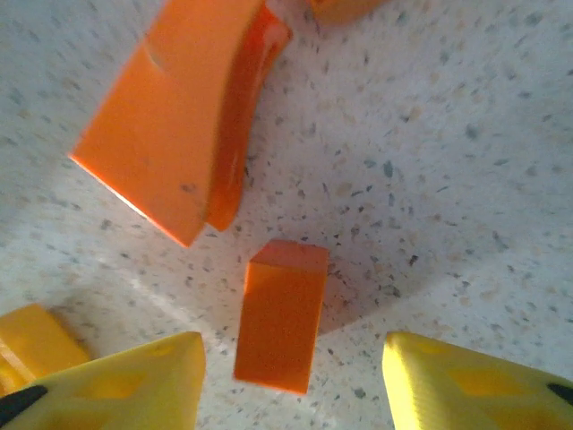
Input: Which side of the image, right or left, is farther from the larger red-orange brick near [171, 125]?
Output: Right.
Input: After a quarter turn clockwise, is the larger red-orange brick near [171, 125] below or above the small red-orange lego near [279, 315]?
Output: Above.
